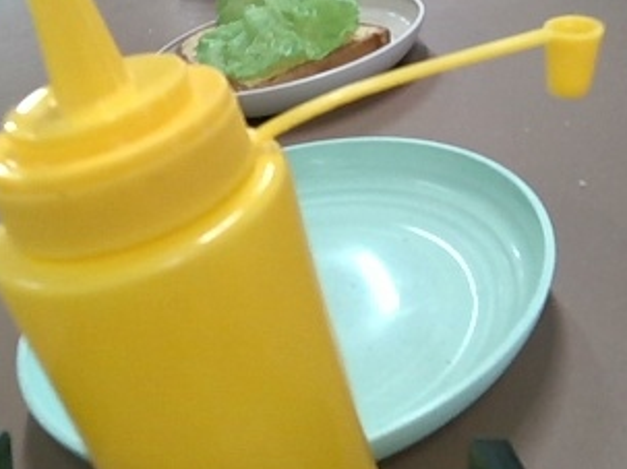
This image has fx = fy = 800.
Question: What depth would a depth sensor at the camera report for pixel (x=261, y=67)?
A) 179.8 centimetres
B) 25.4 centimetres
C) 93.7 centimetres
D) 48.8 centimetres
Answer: D

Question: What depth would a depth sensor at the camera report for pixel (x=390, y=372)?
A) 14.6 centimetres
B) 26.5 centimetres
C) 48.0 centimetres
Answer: B

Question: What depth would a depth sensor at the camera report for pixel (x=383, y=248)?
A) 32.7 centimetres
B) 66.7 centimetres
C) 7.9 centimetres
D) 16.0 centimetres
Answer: A

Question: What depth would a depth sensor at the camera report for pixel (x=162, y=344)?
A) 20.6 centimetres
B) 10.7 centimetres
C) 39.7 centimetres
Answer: B

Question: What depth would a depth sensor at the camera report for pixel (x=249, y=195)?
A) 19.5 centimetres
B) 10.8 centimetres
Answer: B

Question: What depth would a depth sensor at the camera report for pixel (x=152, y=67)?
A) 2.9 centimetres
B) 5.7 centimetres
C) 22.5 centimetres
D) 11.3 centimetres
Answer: D

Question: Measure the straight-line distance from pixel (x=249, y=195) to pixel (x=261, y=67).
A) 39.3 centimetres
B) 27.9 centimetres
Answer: A

